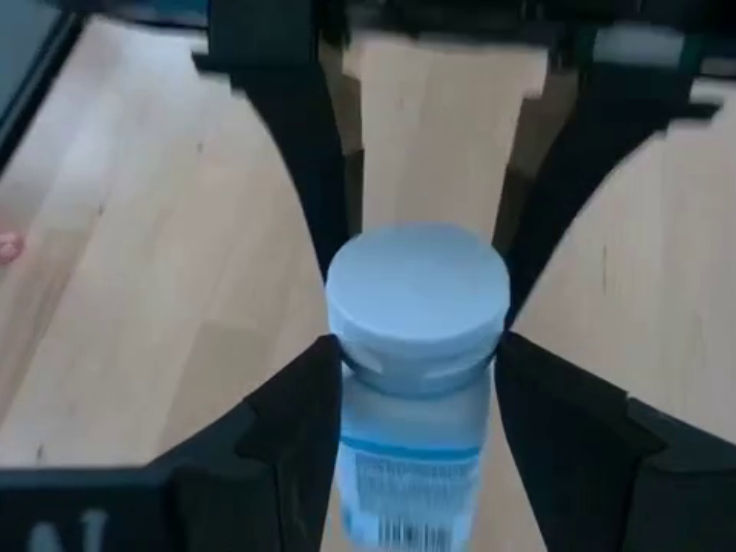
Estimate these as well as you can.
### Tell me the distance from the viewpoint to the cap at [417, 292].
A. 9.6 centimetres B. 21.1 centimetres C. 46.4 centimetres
A. 9.6 centimetres

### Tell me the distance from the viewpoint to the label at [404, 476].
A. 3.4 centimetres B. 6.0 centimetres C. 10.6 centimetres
C. 10.6 centimetres

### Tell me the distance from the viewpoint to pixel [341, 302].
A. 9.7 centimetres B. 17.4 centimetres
A. 9.7 centimetres

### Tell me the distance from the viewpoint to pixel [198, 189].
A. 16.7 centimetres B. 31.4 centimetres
B. 31.4 centimetres

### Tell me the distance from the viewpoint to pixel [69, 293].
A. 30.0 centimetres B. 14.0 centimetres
A. 30.0 centimetres

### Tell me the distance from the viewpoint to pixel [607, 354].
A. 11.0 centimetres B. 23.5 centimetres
B. 23.5 centimetres

